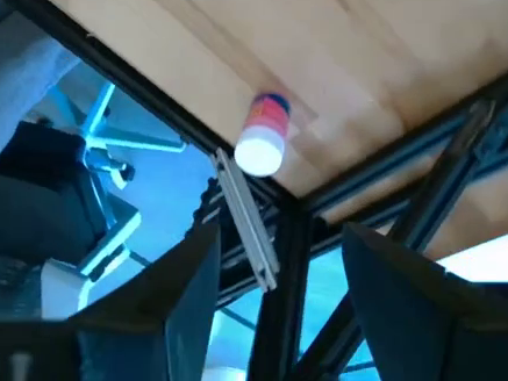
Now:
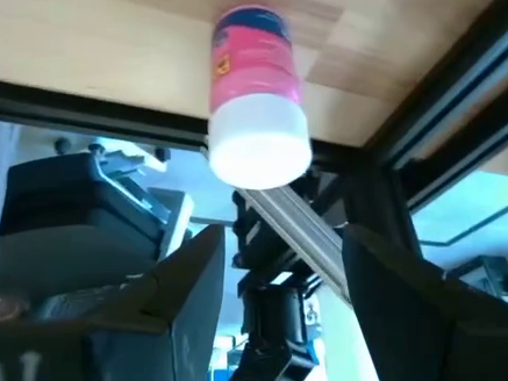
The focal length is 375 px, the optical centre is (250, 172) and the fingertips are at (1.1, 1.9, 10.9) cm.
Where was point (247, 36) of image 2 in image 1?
[273, 105]
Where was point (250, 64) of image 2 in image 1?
[271, 117]
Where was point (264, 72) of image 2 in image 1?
[276, 124]
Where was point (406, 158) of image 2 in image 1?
[319, 213]
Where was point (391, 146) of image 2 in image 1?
[314, 201]
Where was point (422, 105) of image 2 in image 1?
[339, 183]
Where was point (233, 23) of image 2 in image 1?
[269, 97]
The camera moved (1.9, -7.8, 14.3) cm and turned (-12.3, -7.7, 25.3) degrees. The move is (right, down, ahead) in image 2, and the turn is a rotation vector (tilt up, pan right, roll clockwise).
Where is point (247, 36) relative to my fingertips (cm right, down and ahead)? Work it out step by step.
Match in image 1: (273, 105)
Lens distortion: small
Corrected for the turn = (273, 105) rotated by (12.3, 7.7, -25.3) degrees = (274, 3)
Disparity in y = 3 − 36 = -33 px
Pixels from centre = 3 − 172 = -169 px
Depth = (focal length × move down − pixels from centre × move ahead) ÷ disparity = (375 × (-7.8) − (-169) × 14.3) ÷ (-33) = (-2925 − (-2416.7)) ÷ (-33) = -508.3 ÷ (-33) = 15.4 cm
Right of the camera = (x − centre x) × depth ÷ focal length = (247 − 250) × 15.4 ÷ 375 = -0.1 cm
Down from the camera = (y − centre y) × depth ÷ focal length = (36 − 172) × 15.4 ÷ 375 = -5.6 cm
Offset = (right, down, depth) − fingertips = (-0.1, -5.6, 15.4) − (1.1, 1.9, 10.9) = (-1.2, -7.5, 4.5) cm
If I closed now, would that point be between the fingertips? no
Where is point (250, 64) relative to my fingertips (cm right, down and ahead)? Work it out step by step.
Match in image 1: (271, 117)
Lens distortion: small
Corrected for the turn = (271, 117) rotated by (12.3, 7.7, -25.3) degrees = (277, 17)
Disparity in y = 17 − 64 = -47 px
Pixels from centre = 17 − 172 = -155 px
Depth = (focal length × move down − pixels from centre × move ahead) ÷ disparity = (375 × (-7.8) − (-155) × 14.3) ÷ (-47) = (-2925 − (-2216.5)) ÷ (-47) = -708.5 ÷ (-47) = 15.1 cm
Right of the camera = (x − centre x) × depth ÷ focal length = (250 − 250) × 15.1 ÷ 375 = 0.0 cm
Down from the camera = (y − centre y) × depth ÷ focal length = (64 − 172) × 15.1 ÷ 375 = -4.3 cm
Offset = (right, down, depth) − fingertips = (0.0, -4.3, 15.1) − (1.1, 1.9, 10.9) = (-1.1, -6.2, 4.2) cm
If I closed now, would that point be between the fingertips? no
